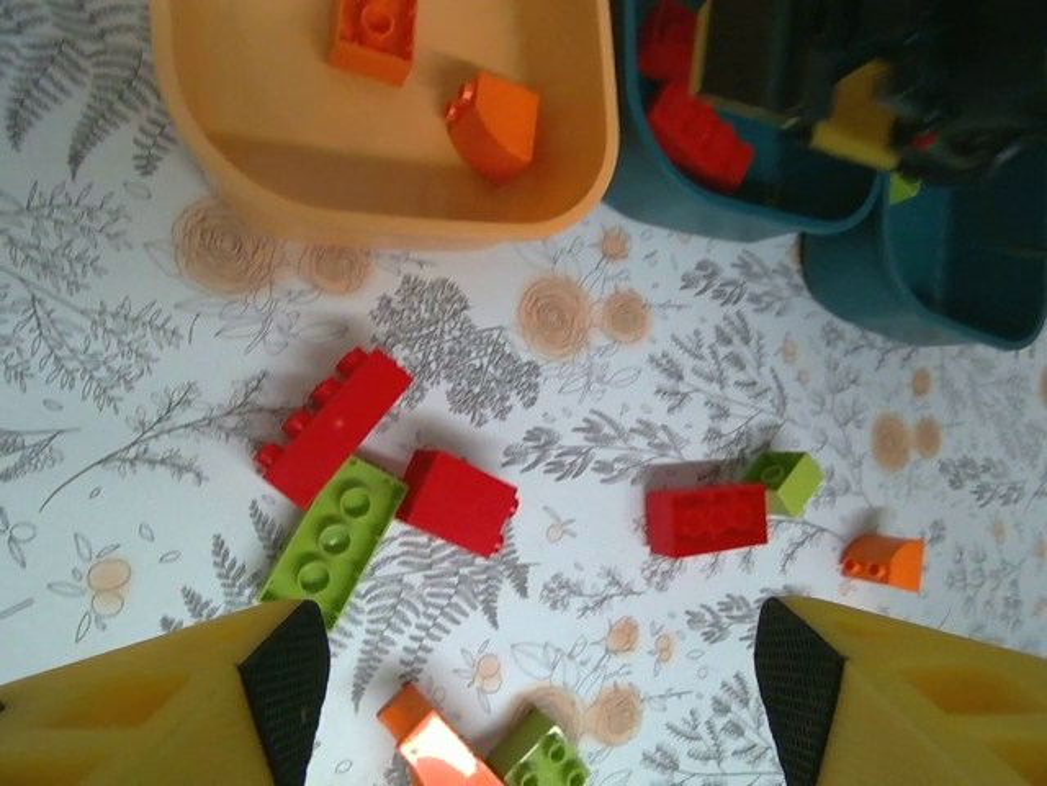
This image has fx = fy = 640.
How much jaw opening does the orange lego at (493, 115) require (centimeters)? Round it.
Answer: I'd say 4 centimeters.
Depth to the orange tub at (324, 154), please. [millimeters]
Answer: 266 millimeters or so.
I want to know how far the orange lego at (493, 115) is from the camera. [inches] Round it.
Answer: Depth: 11 inches.
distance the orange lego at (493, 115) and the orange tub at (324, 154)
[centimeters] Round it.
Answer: It comes to 7 centimeters.
